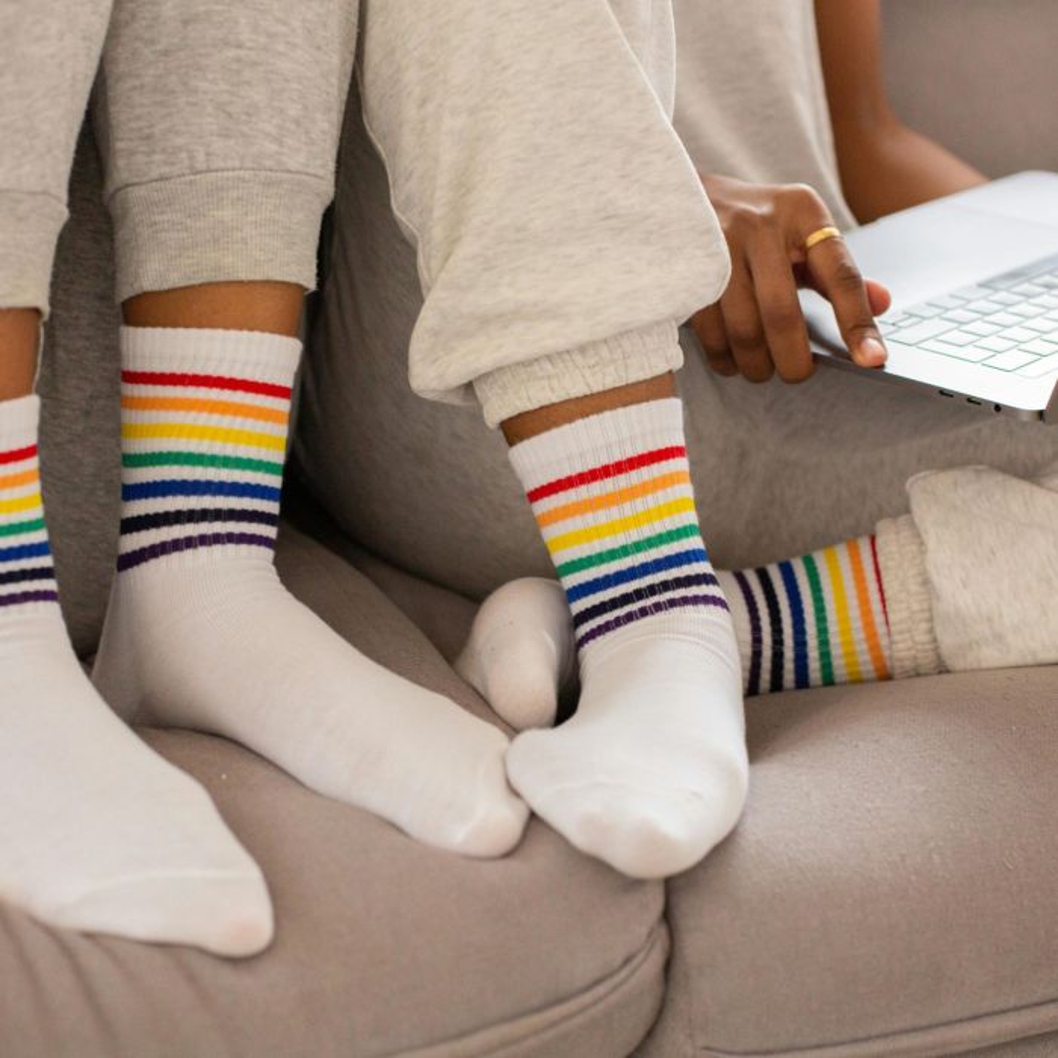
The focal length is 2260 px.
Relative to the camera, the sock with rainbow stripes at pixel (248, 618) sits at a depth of 1077mm.
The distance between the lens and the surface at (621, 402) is 1093mm.
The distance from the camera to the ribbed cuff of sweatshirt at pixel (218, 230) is 1067mm.
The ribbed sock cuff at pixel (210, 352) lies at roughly 1077mm from the camera.
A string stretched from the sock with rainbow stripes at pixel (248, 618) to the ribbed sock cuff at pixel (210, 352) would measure 128mm.
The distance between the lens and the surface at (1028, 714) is 1125mm.
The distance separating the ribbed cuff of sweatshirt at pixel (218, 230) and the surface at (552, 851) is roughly 331mm.
